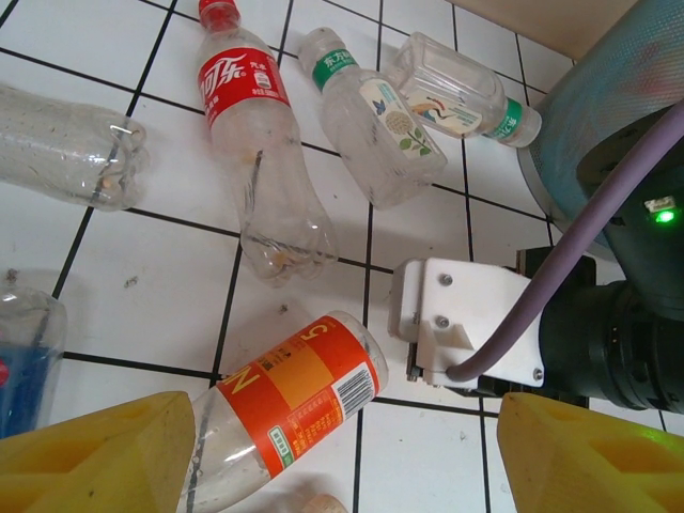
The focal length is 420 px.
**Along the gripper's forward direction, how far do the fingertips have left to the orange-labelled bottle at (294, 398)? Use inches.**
3.7 in.

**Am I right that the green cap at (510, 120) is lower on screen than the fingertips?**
No.

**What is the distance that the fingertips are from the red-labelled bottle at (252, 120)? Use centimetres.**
23.2 cm.

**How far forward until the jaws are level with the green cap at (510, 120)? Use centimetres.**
36.7 cm.

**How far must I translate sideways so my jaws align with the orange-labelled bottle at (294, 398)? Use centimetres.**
2.5 cm to the left.

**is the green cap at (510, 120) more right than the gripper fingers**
Yes.

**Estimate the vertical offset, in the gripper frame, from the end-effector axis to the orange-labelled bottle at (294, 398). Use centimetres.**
8.7 cm down.

